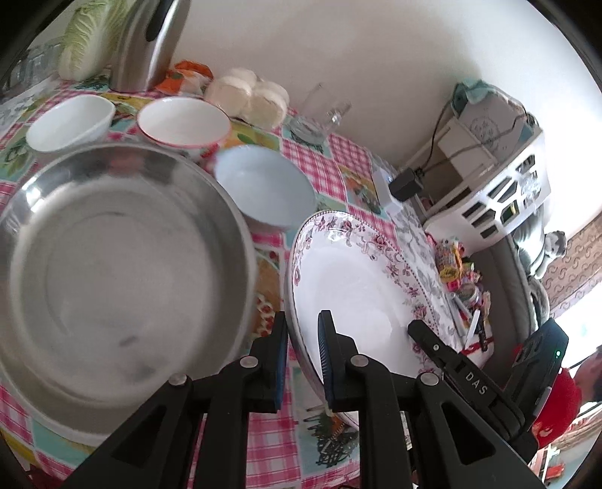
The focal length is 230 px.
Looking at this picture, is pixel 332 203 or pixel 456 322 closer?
pixel 332 203

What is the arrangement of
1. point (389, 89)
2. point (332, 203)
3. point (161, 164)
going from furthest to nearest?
point (389, 89)
point (332, 203)
point (161, 164)

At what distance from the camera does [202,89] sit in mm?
301

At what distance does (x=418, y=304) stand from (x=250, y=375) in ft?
0.634

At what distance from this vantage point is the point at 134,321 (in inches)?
4.91

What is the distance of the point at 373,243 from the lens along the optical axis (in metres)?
0.212

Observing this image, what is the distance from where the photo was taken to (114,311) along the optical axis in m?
0.119

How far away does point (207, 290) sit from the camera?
165 millimetres

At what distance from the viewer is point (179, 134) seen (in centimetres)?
22.6

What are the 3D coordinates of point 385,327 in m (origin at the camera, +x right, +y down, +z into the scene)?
(0.075, 0.060, 0.187)

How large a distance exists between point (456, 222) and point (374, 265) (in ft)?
1.648

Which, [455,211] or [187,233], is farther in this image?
[455,211]

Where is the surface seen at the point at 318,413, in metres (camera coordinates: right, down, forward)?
(0.017, 0.150, 0.187)

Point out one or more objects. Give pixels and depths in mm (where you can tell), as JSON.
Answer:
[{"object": "pale blue bowl", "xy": [265, 188], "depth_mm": 256}, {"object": "floral plate", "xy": [354, 297], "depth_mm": 181}, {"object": "cabbage", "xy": [88, 40]}, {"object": "round white buns", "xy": [248, 96], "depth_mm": 303}, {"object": "white bowl", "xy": [70, 120]}, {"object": "drinking glass", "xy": [326, 105]}]

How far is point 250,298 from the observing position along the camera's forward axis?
14.8 cm

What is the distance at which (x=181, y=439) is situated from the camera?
0.044m

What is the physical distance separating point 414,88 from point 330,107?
0.341 metres

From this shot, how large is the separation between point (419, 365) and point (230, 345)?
0.528 ft
